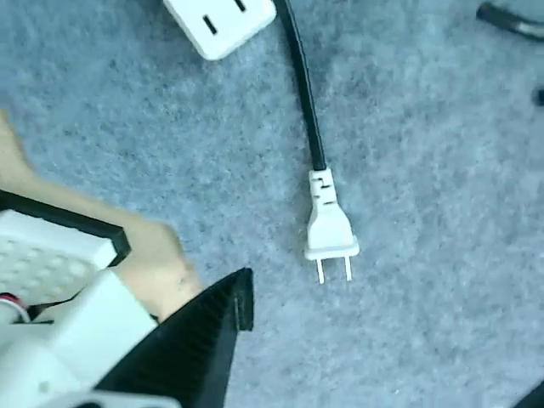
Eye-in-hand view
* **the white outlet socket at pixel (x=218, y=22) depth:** 13 cm.
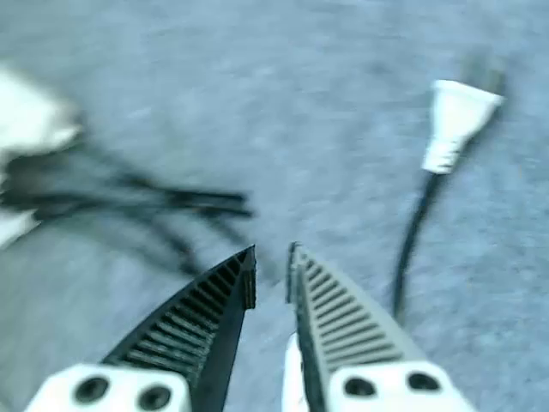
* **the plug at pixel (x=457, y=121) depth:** 18 cm.
